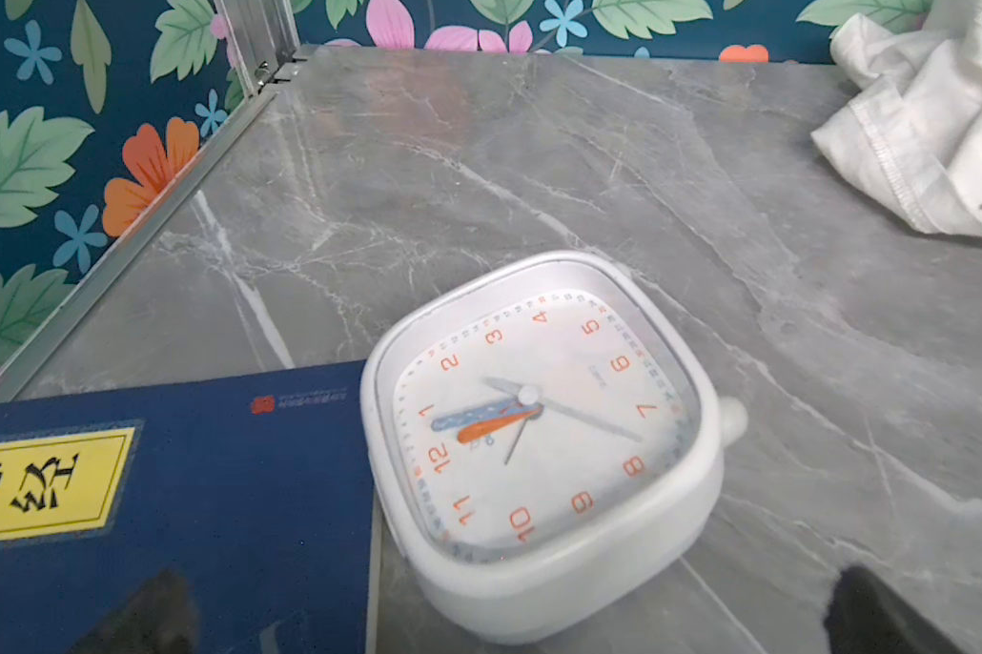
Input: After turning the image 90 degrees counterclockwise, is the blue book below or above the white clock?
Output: below
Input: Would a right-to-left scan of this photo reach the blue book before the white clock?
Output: no
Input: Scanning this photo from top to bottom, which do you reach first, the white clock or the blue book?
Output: the white clock
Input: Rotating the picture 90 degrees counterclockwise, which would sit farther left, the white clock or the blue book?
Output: the white clock
